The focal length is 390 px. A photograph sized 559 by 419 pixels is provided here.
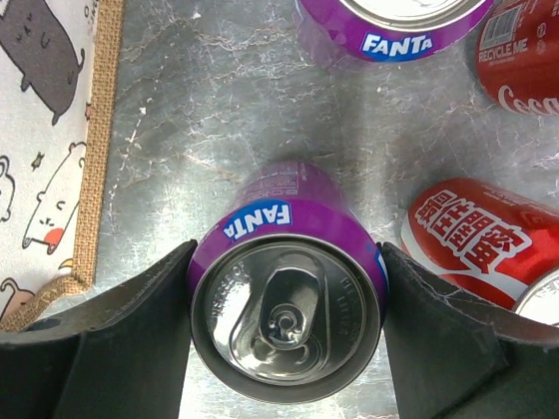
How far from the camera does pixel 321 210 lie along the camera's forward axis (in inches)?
4.52

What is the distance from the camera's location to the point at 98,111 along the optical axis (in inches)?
8.55

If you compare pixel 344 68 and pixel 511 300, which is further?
pixel 344 68

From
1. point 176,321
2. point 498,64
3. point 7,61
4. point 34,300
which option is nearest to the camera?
point 176,321

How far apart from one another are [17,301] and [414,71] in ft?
0.782

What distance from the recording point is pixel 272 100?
215mm

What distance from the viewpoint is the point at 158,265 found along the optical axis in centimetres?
12.0

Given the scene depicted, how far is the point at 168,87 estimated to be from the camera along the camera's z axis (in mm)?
217

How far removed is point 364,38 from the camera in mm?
109

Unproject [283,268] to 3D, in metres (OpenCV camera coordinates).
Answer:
(0.001, 0.016, 0.104)

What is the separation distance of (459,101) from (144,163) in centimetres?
18.1

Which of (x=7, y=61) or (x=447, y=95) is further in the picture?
(x=447, y=95)

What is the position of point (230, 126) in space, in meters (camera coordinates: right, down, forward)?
(-0.028, -0.047, 0.220)

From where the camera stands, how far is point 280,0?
0.203m

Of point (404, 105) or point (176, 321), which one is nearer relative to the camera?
point (176, 321)

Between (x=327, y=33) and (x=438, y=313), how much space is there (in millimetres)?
84

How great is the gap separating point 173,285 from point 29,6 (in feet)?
0.379

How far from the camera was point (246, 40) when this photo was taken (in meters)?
0.208

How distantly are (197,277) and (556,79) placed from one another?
0.485 feet

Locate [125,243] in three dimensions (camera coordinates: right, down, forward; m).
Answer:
(-0.094, 0.021, 0.241)

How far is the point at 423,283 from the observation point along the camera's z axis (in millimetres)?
101

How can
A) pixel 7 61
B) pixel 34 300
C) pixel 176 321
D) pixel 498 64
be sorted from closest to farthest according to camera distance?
1. pixel 176 321
2. pixel 7 61
3. pixel 498 64
4. pixel 34 300

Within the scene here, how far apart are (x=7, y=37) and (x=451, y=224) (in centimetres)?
18.1
